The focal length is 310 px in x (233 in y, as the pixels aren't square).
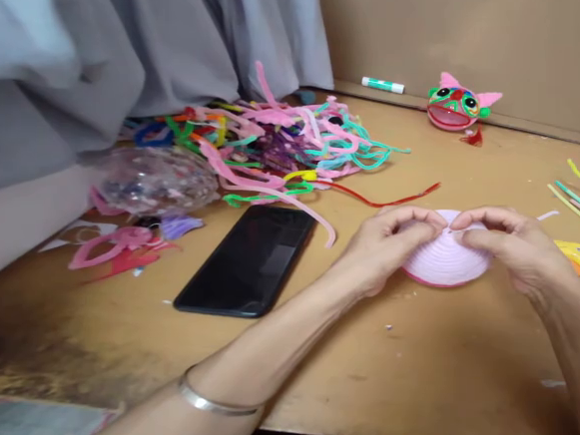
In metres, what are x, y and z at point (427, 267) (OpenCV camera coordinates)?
(0.122, 0.063, 0.270)

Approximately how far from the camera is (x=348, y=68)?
2.310 feet

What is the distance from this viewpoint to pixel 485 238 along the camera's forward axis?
21.4 cm

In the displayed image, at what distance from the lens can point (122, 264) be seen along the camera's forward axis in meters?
0.399

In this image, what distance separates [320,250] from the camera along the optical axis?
381mm

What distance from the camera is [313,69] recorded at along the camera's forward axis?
56.4 cm

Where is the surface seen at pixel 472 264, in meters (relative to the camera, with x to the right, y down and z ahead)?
(0.160, 0.059, 0.251)

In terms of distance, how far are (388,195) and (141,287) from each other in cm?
30.7

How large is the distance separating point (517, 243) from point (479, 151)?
0.433 metres

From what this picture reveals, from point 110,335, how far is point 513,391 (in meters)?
0.351

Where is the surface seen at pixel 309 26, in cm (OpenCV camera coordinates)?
(3.2, -39.2, 51.4)

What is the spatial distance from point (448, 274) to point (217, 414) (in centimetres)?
20.3

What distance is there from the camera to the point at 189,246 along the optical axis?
0.401 meters

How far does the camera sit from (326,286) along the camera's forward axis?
235mm

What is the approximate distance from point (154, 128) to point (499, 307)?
441 mm

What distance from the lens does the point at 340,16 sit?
0.659m

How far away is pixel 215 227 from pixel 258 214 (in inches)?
2.25

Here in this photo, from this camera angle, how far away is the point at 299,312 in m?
0.235
